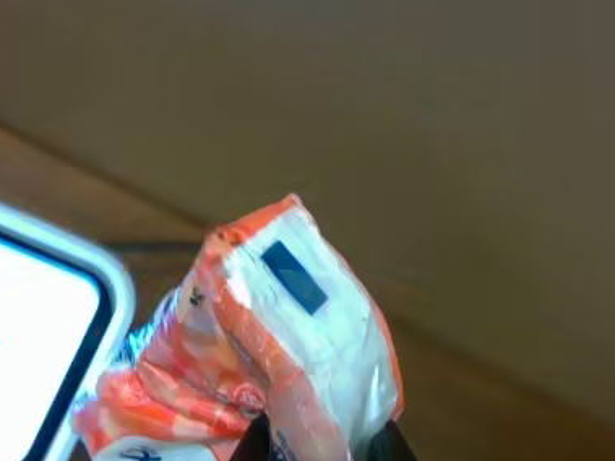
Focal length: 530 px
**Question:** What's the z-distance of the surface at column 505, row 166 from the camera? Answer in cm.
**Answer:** 24.5 centimeters

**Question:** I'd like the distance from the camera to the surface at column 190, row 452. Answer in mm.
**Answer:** 100 millimeters

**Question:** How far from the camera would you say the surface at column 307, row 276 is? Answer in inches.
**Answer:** 3.6 inches

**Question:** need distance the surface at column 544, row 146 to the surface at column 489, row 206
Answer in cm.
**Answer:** 4.8 centimeters

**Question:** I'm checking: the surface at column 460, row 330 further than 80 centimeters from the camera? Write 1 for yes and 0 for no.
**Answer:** 0

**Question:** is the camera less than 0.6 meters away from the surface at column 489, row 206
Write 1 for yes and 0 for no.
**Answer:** 1

